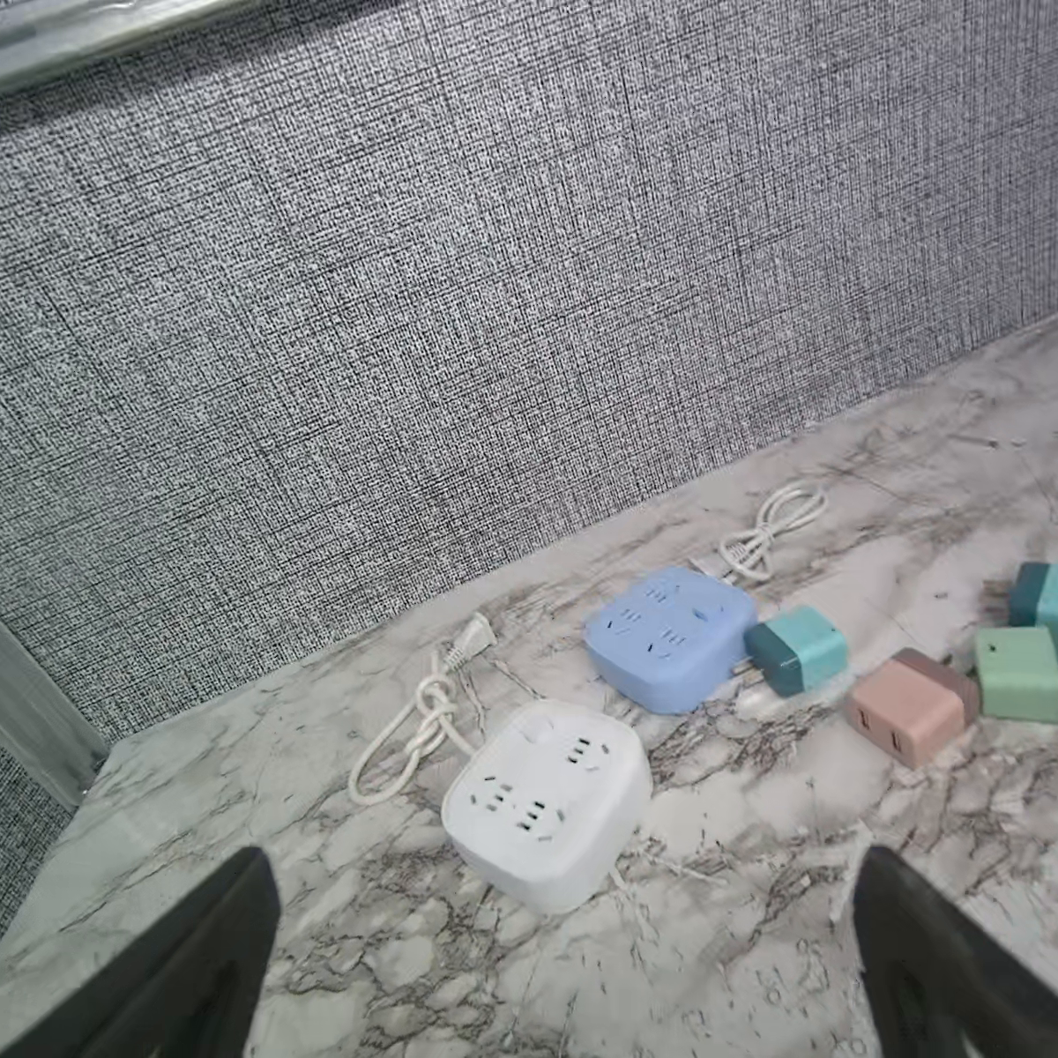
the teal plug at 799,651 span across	0.049 meters
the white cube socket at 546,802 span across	0.099 meters
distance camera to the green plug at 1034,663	0.285 meters
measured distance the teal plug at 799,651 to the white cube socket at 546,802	0.163 meters
